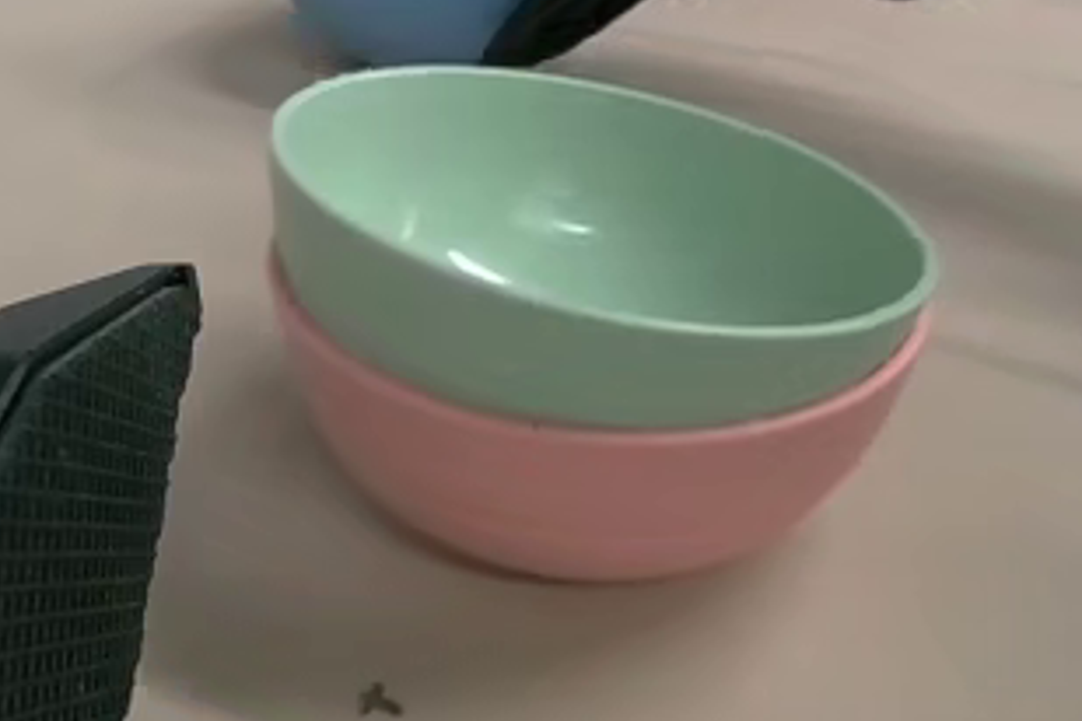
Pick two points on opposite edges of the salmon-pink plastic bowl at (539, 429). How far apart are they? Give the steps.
Physical size ≈ 9.8 cm
Edges: (310, 409), (858, 458)
Size in the image = √((858 - 310)² + (458 - 409)²) = 550 px
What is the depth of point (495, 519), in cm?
23.4
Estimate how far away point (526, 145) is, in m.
0.332
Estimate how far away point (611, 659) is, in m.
0.251
